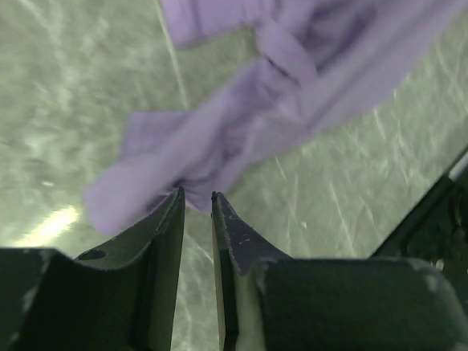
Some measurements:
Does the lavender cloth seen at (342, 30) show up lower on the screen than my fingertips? no
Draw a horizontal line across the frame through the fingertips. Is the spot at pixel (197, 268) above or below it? below
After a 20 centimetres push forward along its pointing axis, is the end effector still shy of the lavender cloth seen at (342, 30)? yes
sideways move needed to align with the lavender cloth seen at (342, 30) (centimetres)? right 15.3 centimetres
